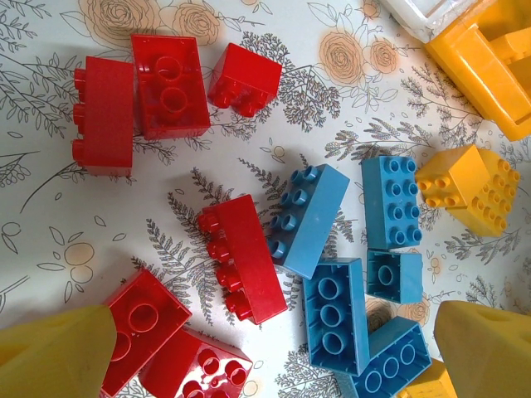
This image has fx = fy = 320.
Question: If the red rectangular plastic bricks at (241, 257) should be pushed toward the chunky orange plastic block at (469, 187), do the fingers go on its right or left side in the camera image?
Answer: left

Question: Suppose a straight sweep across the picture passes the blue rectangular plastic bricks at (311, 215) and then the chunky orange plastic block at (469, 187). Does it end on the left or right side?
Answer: right

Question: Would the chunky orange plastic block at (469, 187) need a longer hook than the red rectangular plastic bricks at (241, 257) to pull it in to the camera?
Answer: yes

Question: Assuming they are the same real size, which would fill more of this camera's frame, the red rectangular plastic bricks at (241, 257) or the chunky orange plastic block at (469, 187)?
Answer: the red rectangular plastic bricks

